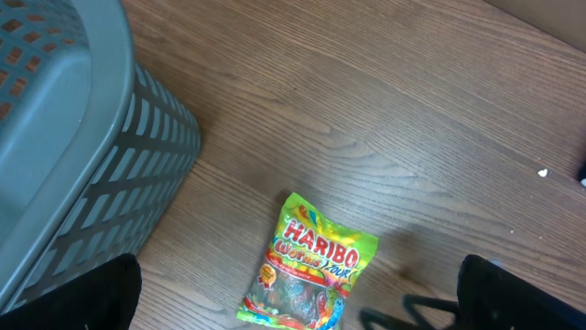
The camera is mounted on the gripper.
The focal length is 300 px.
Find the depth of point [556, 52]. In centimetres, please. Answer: 40.2 centimetres or so.
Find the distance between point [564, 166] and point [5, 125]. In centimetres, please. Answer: Best guess: 74.1 centimetres.
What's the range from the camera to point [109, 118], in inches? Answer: Approximately 6.0 inches.
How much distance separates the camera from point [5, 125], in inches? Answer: Depth: 15.4 inches.
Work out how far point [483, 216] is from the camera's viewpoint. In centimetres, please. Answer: The camera is 40.0 centimetres from point [483, 216].
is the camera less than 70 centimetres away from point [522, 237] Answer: yes
